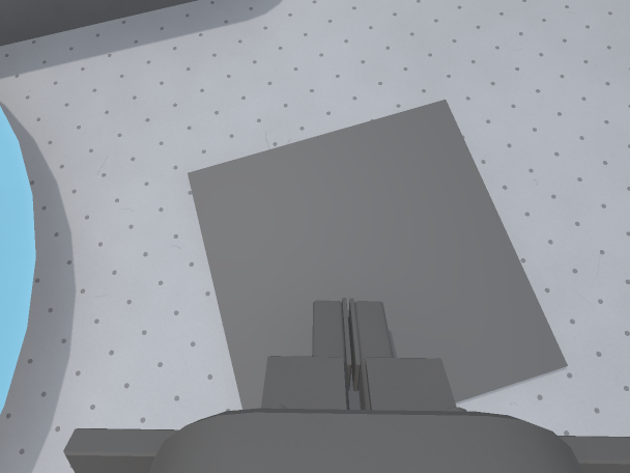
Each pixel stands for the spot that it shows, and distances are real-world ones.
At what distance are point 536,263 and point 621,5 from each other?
0.123 m

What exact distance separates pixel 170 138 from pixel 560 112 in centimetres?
15.4

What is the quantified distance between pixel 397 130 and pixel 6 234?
0.465ft

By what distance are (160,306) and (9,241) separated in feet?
0.171

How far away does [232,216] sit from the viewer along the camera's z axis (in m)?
0.154

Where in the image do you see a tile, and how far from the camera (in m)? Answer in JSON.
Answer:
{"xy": [371, 241], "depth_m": 0.150}

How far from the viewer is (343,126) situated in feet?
0.542

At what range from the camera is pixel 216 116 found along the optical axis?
0.551ft

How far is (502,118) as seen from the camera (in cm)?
16.4

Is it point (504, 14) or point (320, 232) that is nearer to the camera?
point (320, 232)

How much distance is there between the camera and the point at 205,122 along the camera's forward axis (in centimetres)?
16.7

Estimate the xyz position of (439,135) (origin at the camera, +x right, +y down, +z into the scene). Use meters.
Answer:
(0.048, -0.039, 0.161)

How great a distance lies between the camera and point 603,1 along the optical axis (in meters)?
0.179

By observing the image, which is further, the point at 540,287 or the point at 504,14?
the point at 504,14

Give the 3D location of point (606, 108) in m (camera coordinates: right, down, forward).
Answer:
(0.114, -0.050, 0.164)

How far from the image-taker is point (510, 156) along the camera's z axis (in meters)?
0.160

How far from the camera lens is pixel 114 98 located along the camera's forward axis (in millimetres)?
172
